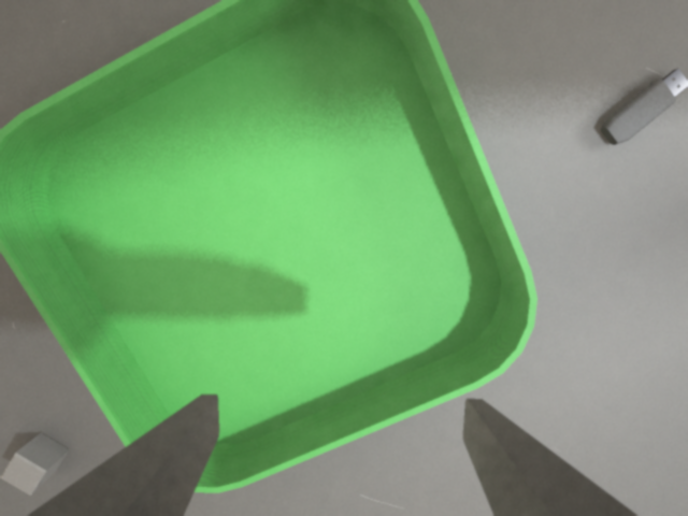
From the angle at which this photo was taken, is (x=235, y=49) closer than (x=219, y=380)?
Yes

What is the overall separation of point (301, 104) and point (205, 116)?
6.0 cm

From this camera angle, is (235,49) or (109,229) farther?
(109,229)

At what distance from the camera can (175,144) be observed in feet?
0.781

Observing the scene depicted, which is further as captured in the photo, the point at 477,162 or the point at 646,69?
the point at 646,69

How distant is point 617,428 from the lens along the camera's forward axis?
0.270 meters

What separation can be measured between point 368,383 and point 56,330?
192 mm

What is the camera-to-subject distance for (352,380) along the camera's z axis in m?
0.264

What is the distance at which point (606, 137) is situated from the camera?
0.233 metres

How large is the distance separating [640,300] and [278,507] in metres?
0.295

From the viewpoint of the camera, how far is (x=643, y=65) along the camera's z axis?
228 mm

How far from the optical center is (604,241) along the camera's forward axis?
0.809 feet

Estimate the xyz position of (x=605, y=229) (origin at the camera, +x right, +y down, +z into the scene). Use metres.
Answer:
(0.168, -0.018, 0.245)

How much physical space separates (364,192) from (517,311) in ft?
0.380

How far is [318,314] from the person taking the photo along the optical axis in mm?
256

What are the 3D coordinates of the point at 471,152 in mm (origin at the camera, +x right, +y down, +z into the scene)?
(67, -56, 200)

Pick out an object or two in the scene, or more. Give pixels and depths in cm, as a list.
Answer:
- block (34, 463): 25.8 cm
- tray (268, 230): 24.6 cm
- plug (643, 108): 22.3 cm

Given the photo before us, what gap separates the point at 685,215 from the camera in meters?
0.243
